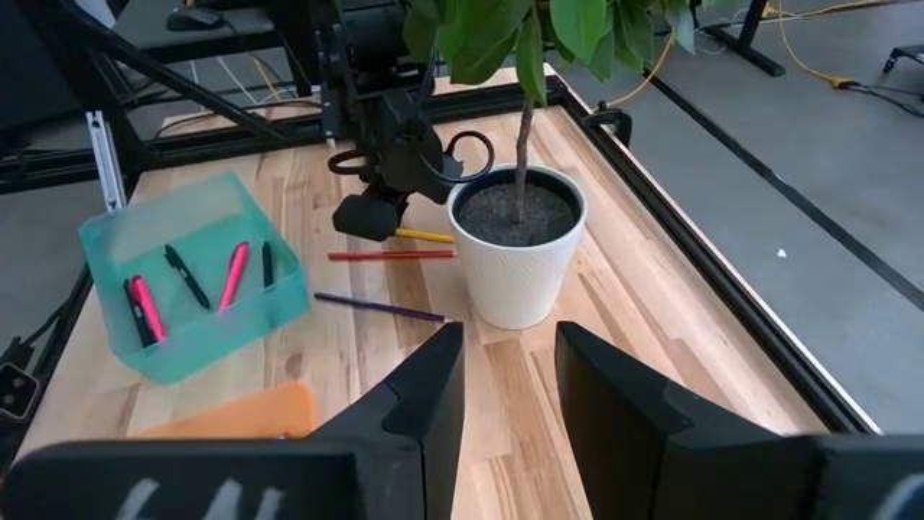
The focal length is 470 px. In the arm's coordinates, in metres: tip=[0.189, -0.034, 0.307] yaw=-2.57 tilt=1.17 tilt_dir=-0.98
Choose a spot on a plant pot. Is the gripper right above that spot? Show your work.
Plant pot: pixel (514, 275)
Going straight down, the gripper lands: below the image
Gap right in the image ≈ 0.020 m
Gap up in the image ≈ 0.236 m
Image right, in the arm's axes = (cos(yaw), sin(yaw)) = (cos(-2.57), sin(-2.57)) = (-0.841, -0.541)
Image up, in the arm's axes = (-sin(yaw), cos(yaw)) = (0.541, -0.841)
Move = gap right × image right + gap up × image up = 0.020 × (-0.841, -0.541) + 0.236 × (0.541, -0.841) = (0.111, -0.209) m
New position = tip + move = (0.189, -0.034) + (0.111, -0.209) = (0.300, -0.243) m
Length of the move = √(0.111² + (-0.209)²) = 0.237 m
Lined up (within 0.02 m)? 0.237 ≥ 0.02, so no
